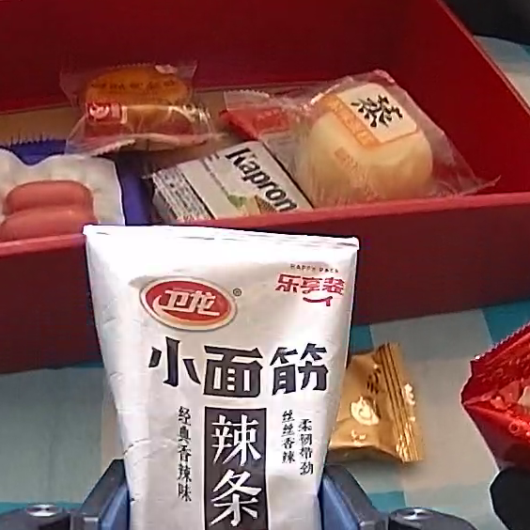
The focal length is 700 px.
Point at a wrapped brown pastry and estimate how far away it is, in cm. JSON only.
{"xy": [137, 104], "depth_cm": 30.8}
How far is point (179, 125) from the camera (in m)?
0.312
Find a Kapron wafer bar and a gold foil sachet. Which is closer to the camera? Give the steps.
Kapron wafer bar: pixel (231, 194), depth ≈ 30.1 cm
Gold foil sachet: pixel (377, 405), depth ≈ 25.7 cm
Compare the depths: 25.7 < 30.1
Answer: gold foil sachet
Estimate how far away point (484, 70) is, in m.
0.302
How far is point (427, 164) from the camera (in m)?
0.280
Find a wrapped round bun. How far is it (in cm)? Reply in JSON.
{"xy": [364, 143], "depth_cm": 27.6}
